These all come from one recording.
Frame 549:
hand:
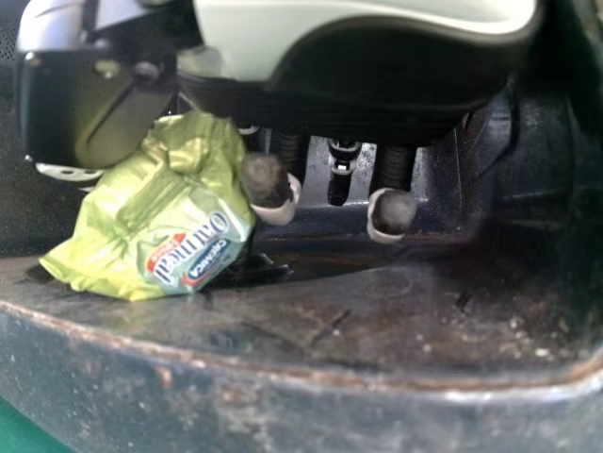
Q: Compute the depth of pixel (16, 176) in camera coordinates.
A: The depth is 21.6 centimetres.
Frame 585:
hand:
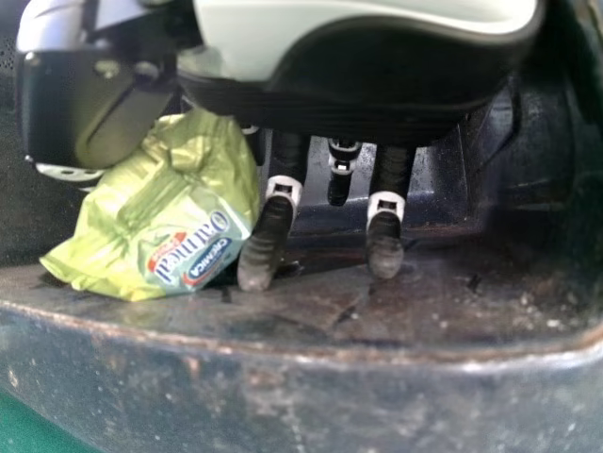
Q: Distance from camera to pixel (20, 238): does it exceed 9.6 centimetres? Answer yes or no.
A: yes
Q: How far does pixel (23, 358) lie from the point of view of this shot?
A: It's roughly 7.6 centimetres from the lens.
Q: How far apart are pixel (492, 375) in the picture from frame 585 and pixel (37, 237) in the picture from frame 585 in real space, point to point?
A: Straight line: 31.4 centimetres.
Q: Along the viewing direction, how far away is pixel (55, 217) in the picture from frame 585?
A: About 24.7 centimetres from the camera.
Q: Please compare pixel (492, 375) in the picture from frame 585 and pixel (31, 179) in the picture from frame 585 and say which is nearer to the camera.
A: Pixel (492, 375) in the picture from frame 585 is closest.
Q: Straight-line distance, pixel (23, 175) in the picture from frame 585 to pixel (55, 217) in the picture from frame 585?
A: Roughly 4.7 centimetres in a straight line.
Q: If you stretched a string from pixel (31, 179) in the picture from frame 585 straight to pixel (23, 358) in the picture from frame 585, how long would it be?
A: approx 22.0 centimetres
